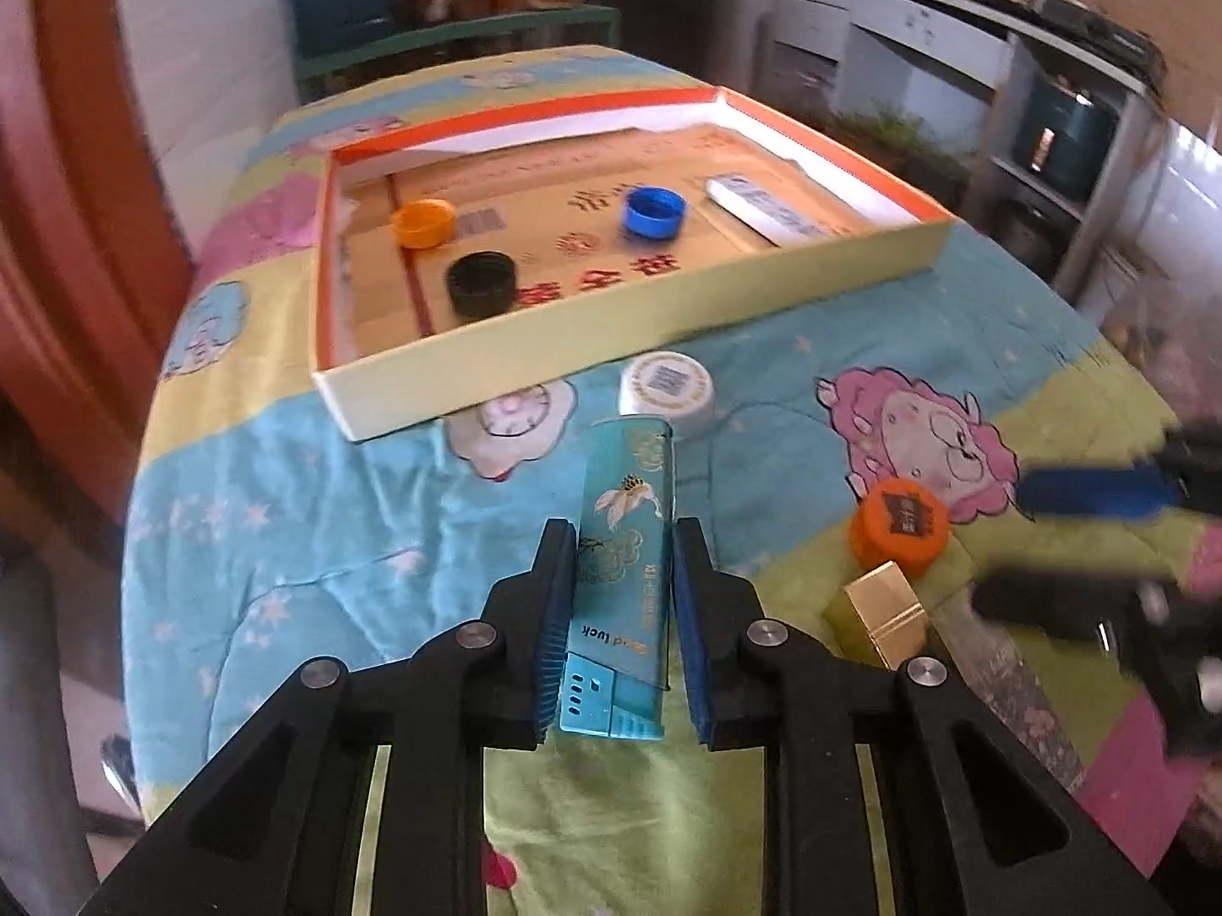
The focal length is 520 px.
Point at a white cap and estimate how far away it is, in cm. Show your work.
Pixel: (670, 386)
Edge pixels: (623, 373), (713, 408)
Span in pixels = √((713 - 623)² + (408 - 373)²) = 97 px
Real span ≈ 3.1 cm
Distance = focal length × real span / span in pixels = 520 × 3.1 / 97 = 16.6 cm
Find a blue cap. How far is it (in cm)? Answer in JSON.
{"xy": [657, 210], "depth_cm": 25.3}
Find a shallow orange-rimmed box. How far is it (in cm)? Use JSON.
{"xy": [426, 378], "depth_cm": 15.4}
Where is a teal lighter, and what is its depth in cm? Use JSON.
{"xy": [619, 623], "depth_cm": 10.9}
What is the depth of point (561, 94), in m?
0.44
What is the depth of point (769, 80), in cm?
152.6
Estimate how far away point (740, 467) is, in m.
0.16
